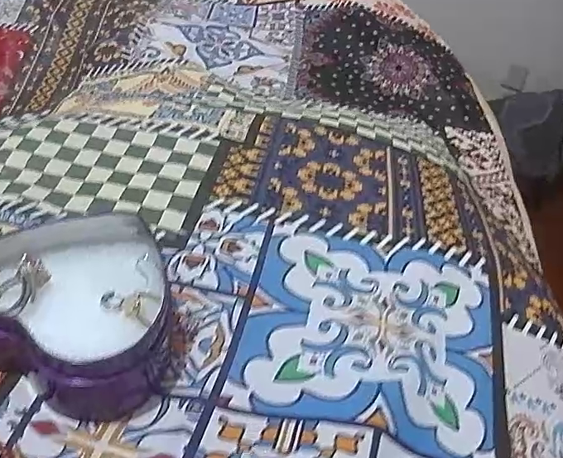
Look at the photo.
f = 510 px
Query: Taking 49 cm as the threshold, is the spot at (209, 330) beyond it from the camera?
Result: nope
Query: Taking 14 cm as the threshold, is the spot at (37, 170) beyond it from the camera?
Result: yep
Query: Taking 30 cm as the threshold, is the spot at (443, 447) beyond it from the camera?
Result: nope
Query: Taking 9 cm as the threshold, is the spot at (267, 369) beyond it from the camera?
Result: yep
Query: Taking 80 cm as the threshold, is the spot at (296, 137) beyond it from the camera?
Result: nope
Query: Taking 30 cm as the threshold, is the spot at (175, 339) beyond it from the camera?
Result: nope
